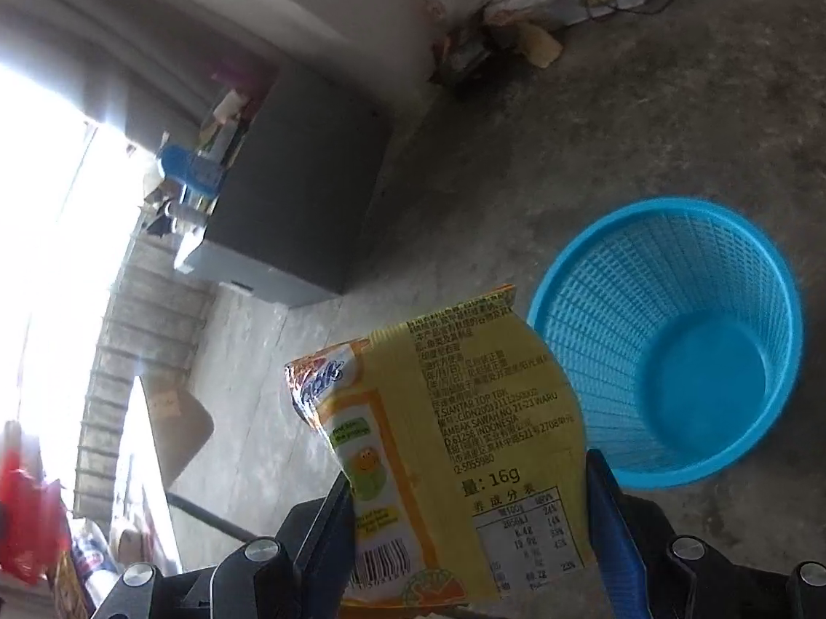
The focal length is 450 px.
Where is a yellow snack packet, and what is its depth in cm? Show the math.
Pixel: (461, 444)
Edge pixels: (347, 477), (583, 424)
Size in the image = √((583 − 347)² + (477 − 424)²) = 242 px
Physical size ≈ 6.0 cm
Depth = focal length × physical size / size in the image = 450 × 6.0 / 242 = 11.2 cm
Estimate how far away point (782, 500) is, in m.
0.41
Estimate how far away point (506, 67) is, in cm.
94.6
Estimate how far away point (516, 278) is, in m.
0.75
